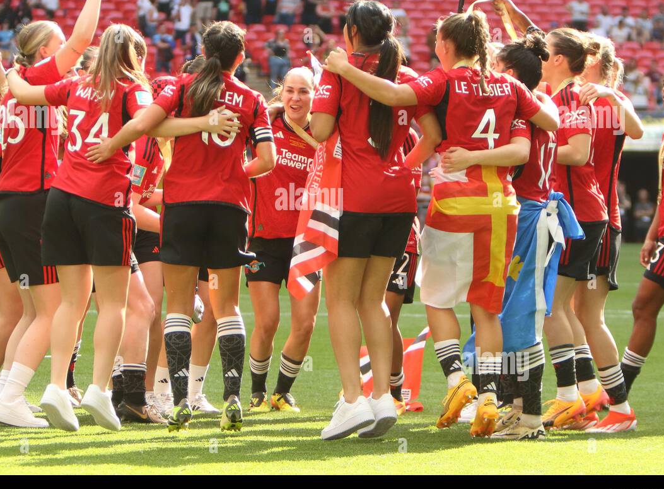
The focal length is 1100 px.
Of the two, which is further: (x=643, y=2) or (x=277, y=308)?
(x=643, y=2)

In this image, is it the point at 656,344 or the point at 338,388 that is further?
the point at 656,344

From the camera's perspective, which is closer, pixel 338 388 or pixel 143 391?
pixel 143 391

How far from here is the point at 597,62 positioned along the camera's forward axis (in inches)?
266

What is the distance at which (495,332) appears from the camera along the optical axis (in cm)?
575

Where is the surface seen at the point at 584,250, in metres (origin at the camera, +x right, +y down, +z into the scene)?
(1.45, 0.04, 6.38)

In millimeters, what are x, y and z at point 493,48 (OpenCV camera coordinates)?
(926, -1121, 6323)

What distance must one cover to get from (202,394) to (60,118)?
1925 millimetres

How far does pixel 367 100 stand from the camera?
5574mm

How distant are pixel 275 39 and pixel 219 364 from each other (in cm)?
1671

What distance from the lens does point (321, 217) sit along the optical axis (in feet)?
18.2

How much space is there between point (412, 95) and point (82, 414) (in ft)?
9.07

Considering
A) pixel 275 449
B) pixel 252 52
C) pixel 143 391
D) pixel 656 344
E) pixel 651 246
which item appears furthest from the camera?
pixel 252 52

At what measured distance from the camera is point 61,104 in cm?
569

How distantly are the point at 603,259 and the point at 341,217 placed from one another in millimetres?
2003

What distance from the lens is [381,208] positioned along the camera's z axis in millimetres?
5532

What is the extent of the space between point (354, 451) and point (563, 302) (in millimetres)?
1770

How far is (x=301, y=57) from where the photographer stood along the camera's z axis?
25.8 meters

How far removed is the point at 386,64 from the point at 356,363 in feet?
5.00

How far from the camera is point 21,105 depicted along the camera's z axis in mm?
6115

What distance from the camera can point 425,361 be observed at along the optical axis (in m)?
9.47

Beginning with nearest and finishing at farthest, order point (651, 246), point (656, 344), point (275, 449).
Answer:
point (275, 449), point (651, 246), point (656, 344)
